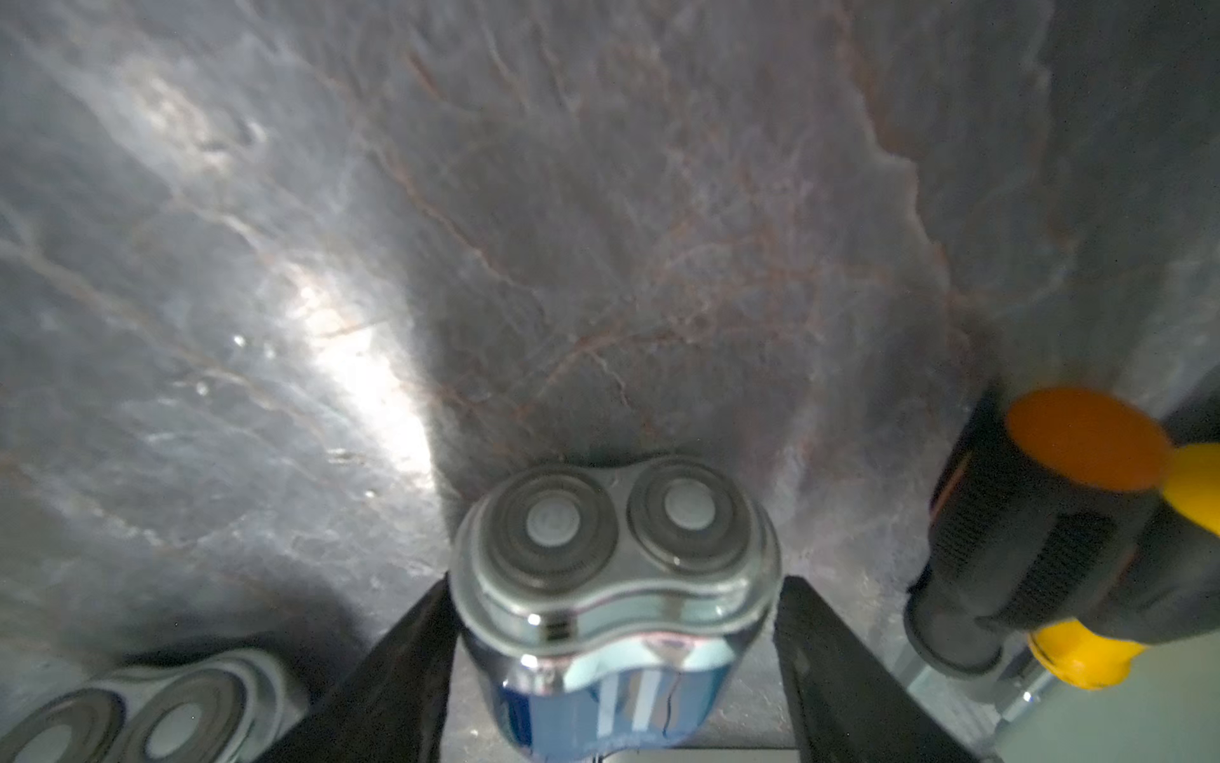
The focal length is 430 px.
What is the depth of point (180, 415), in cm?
6.9
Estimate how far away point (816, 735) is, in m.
0.080
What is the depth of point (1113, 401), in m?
0.086
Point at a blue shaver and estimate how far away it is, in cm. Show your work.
Location: (614, 548)
Edge pixels: (461, 629), (782, 576)
Span in the image = √((782 − 461)² + (629 − 576)²) = 325 px
Real span ≈ 5.4 cm
Depth = focal length × real span ÷ span in the image = 430 × 5.4 ÷ 325 = 7.1 cm
